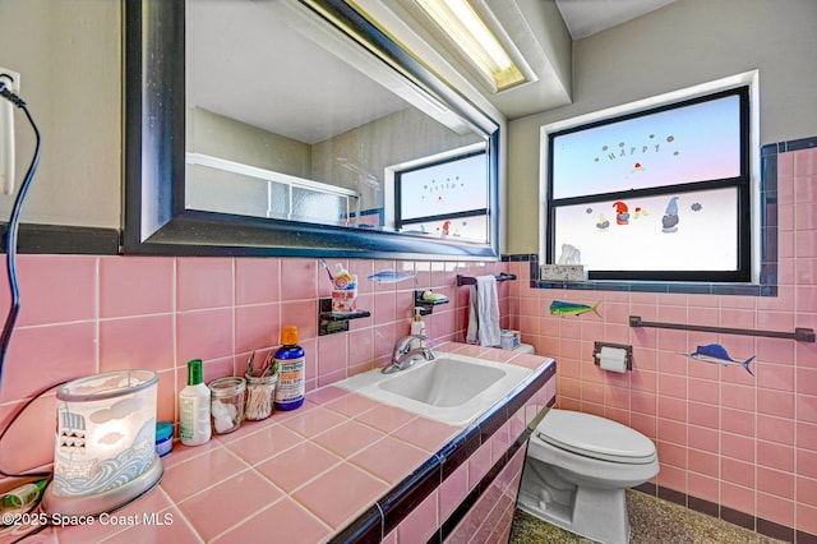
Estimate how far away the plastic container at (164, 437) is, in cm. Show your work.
Edges: (164, 421), (164, 456)
Real size ≈ 6.5 cm
Size in the image = 456 − 421 = 35 px
Focal length ≈ 320 px
Depth = focal length × real size / size in the image = 320 × 6.5 / 35 = 59.4 cm
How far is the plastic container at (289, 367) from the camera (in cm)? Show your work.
Edges: (289, 325), (289, 410)
Real size ≈ 21.0 cm
Size in the image = 410 − 325 = 85 px
Depth = focal length × real size / size in the image = 320 × 21.0 / 85 = 79.1 cm
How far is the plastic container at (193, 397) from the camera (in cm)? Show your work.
Edges: (193, 359), (196, 446)
Real size ≈ 17.0 cm
Size in the image = √((196 − 193)² + (446 − 359)²) = 87 px
Depth = focal length × real size / size in the image = 320 × 17.0 / 87 = 62.5 cm
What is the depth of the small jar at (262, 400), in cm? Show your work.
Edges: (261, 376), (258, 421)
Real size ≈ 10.2 cm
Size in the image = √((261 − 258)² + (421 − 376)²) = 45 px
Depth = focal length × real size / size in the image = 320 × 10.2 / 45 = 72.5 cm
